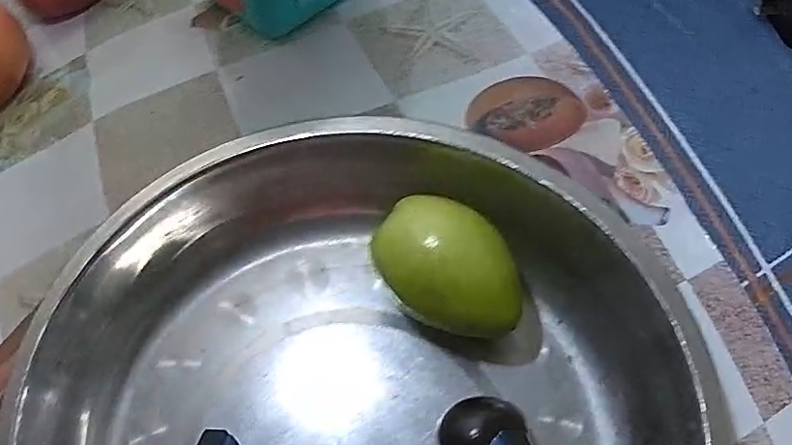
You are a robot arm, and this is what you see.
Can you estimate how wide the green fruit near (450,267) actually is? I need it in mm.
37

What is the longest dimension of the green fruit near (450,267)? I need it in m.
0.053

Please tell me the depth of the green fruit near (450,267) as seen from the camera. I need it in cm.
17.5

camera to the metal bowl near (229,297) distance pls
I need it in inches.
8.5

